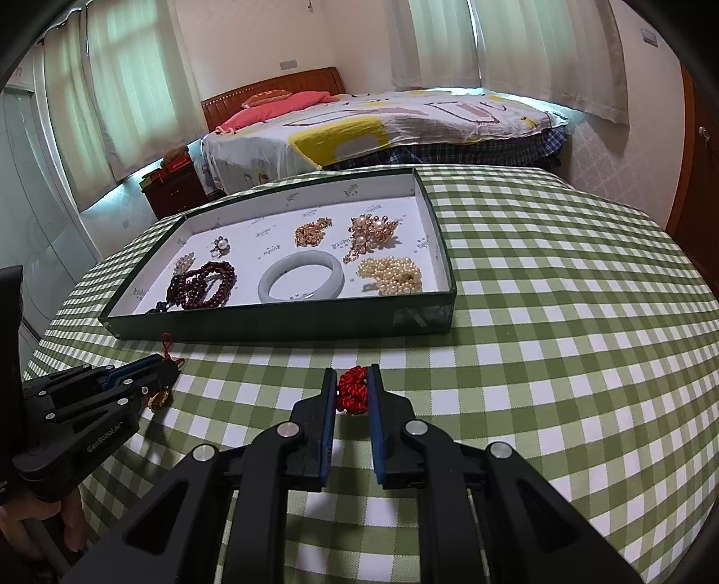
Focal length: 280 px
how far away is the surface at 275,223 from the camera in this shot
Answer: 31.1 centimetres.
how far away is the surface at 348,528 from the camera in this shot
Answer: 9.5 centimetres.
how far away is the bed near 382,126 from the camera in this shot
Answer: 50.1 centimetres.
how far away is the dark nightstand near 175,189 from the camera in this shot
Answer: 165.3 centimetres.
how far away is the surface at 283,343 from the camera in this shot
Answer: 18.0 centimetres.
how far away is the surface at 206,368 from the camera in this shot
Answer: 17.6 centimetres.
